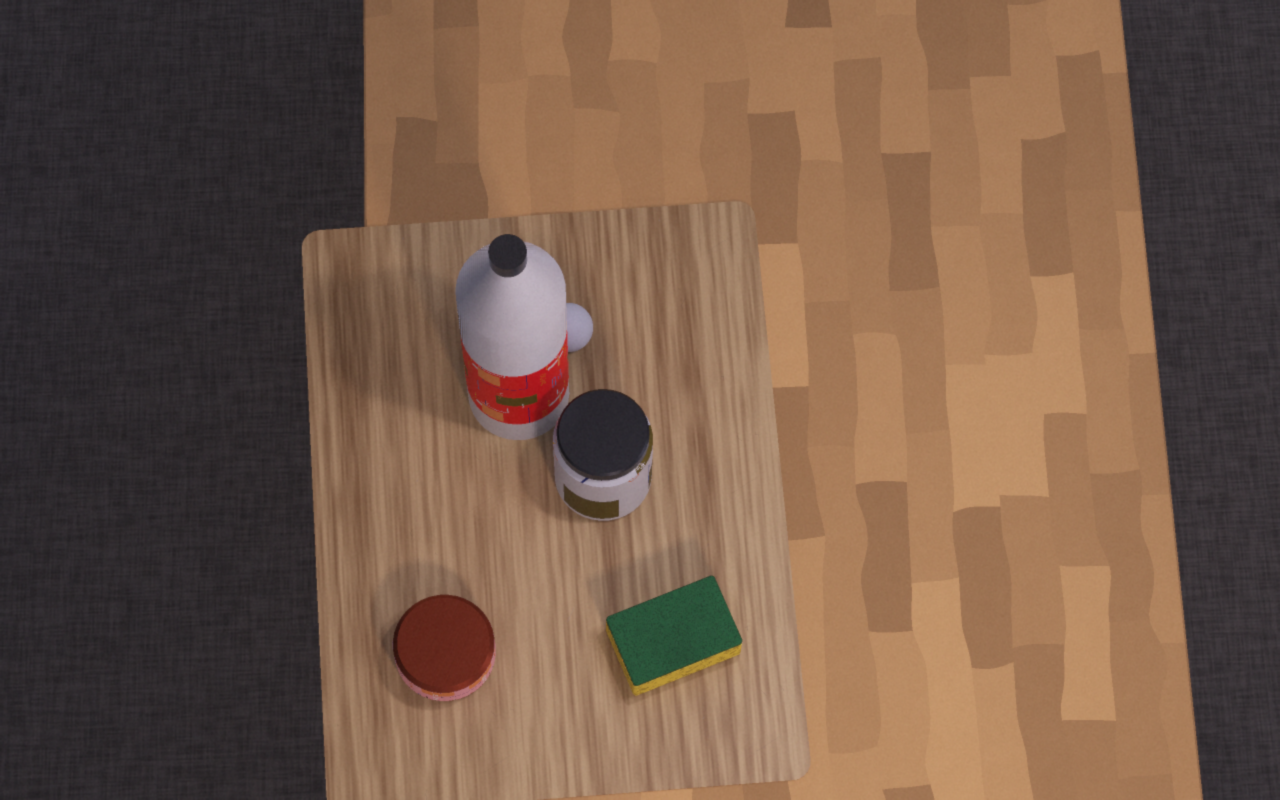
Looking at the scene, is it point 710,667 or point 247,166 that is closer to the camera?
point 710,667

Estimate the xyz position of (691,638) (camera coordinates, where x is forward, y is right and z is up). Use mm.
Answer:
(2502, 43, -199)

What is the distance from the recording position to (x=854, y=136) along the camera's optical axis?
8.881 ft

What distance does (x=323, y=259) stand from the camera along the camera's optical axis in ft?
8.722

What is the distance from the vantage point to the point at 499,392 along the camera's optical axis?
2.496 m

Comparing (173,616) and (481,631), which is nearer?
(481,631)

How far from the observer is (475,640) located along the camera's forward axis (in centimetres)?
250.2

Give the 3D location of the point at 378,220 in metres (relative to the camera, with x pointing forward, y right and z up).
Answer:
(2.674, -0.233, 0.160)

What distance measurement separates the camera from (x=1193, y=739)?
2516mm

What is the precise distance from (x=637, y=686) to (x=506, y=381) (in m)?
0.276

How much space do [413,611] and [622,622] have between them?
175mm

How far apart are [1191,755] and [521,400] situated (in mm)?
633

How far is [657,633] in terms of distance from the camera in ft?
8.213

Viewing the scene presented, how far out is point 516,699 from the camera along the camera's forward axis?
2.521m

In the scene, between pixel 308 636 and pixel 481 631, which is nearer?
pixel 481 631

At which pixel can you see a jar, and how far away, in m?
(603, 454), 2.476 m

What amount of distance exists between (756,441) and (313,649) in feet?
3.280

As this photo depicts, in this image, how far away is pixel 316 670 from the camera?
3438 millimetres

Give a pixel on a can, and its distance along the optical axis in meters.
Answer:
[444,647], 2.500 meters
